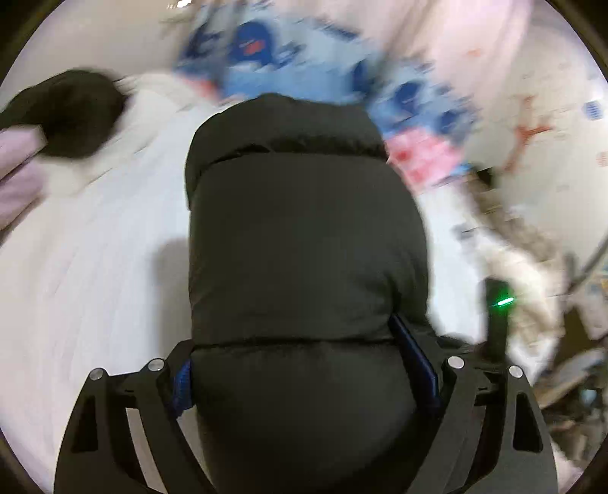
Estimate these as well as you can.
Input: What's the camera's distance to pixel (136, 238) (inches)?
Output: 11.2 inches
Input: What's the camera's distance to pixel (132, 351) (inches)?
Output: 7.2 inches
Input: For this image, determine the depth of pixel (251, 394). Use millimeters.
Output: 62 millimeters
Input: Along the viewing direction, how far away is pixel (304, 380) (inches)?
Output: 2.5 inches
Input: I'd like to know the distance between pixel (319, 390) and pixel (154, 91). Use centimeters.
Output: 82.3 centimeters
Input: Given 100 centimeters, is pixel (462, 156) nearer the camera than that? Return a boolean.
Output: false
